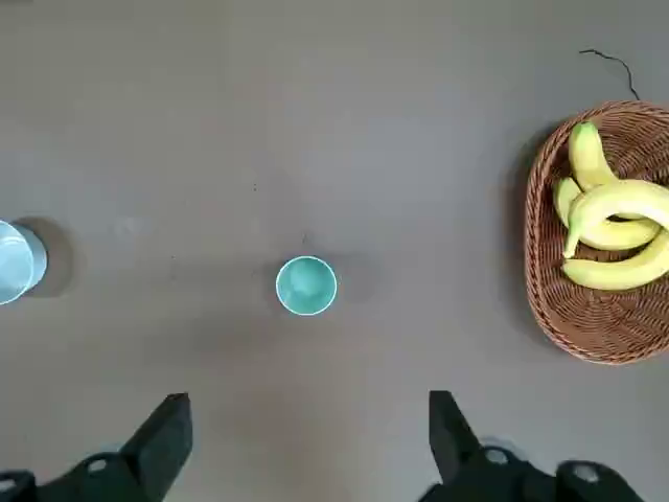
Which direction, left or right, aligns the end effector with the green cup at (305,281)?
left

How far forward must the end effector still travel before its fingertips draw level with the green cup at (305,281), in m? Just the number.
0.426

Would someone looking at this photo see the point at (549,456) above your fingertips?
no

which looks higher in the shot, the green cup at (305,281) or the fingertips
the green cup at (305,281)

